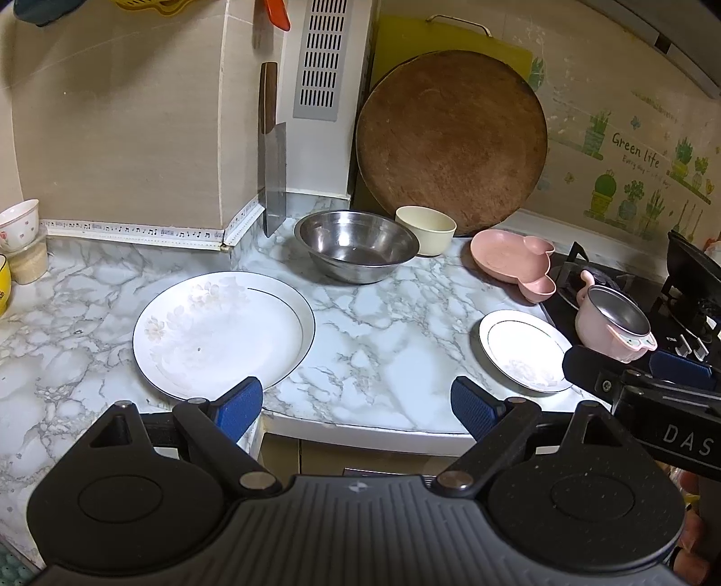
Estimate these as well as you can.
Query: whats closer to the camera the point at 258,210 or the large plate seen at 221,329
Reply in plain English.
Result: Between the large plate seen at 221,329 and the point at 258,210, the nearer to the camera turns out to be the large plate seen at 221,329.
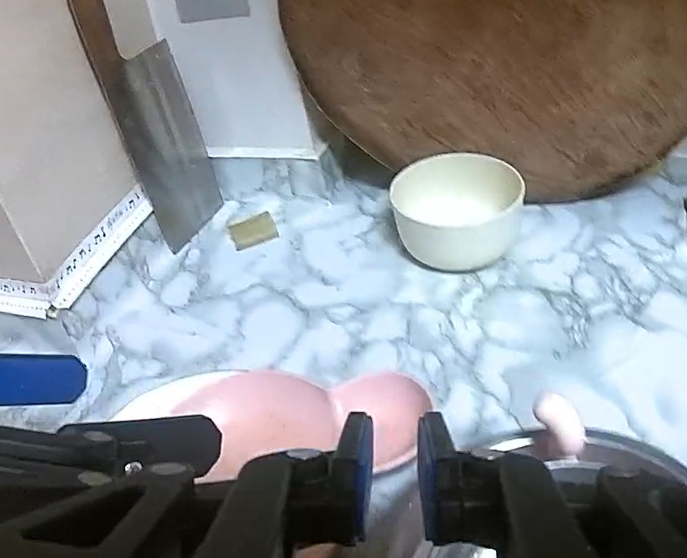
Query: whats closer to the camera the point at 102,133 or the point at 328,181
Reply in plain English.
Result: Between the point at 328,181 and the point at 102,133, the nearer to the camera turns out to be the point at 102,133.
